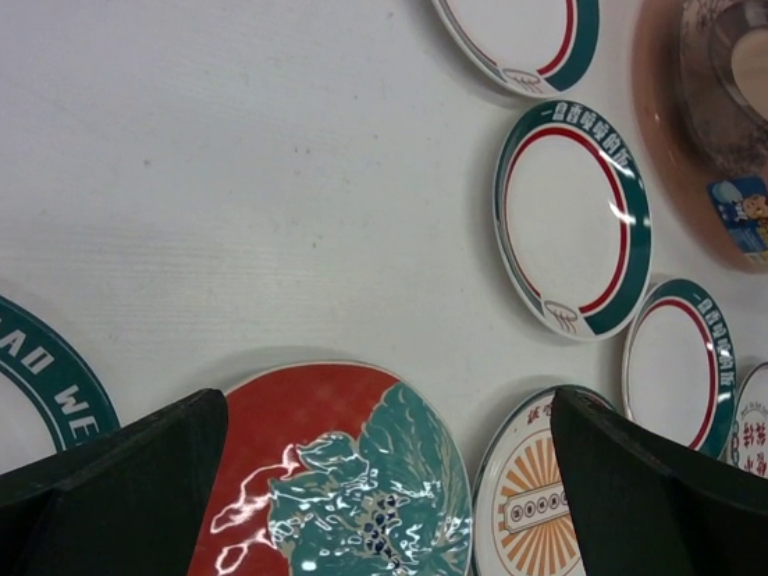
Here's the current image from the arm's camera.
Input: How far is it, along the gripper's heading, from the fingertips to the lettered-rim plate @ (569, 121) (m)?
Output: It's 0.344 meters.
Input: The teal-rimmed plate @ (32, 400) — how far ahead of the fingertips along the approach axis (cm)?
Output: About 5.1 centimeters.
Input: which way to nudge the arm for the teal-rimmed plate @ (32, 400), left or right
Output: I'm going with left.
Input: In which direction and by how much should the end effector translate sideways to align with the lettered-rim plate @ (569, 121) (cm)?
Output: Probably 14.0 centimeters to the right.
